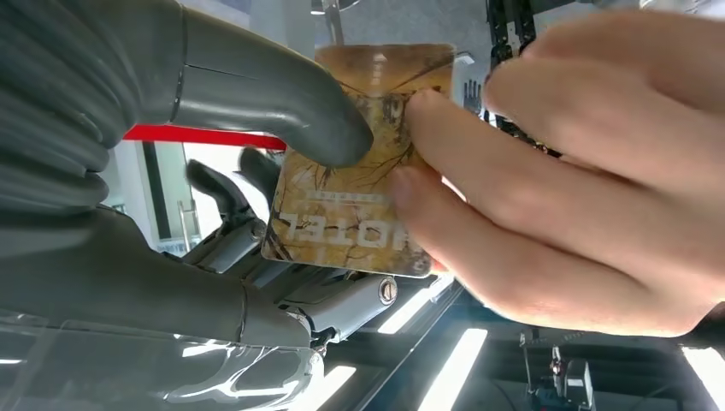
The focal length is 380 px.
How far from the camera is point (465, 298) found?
5032 mm

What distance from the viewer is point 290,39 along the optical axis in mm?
1356
